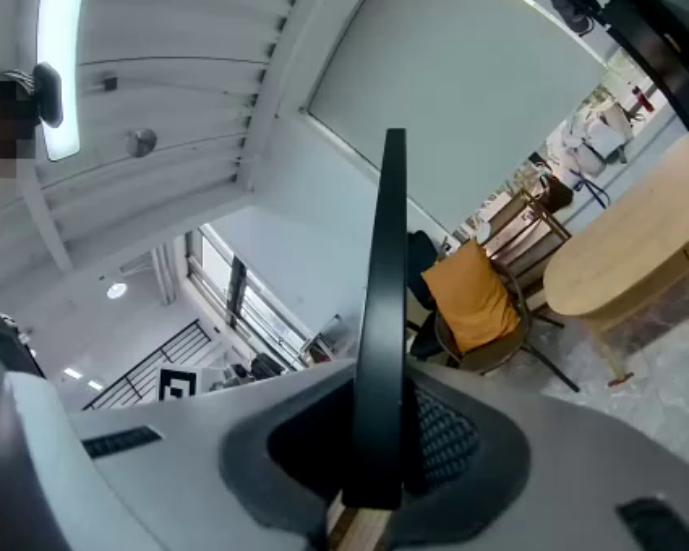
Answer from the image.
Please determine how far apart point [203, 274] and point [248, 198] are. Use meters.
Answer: 3.816 meters
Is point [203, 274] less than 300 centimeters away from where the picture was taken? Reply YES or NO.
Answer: NO
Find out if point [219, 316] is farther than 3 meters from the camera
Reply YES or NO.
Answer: YES
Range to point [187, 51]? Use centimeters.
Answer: 114.7 centimeters
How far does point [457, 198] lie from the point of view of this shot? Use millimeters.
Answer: 1731 millimeters
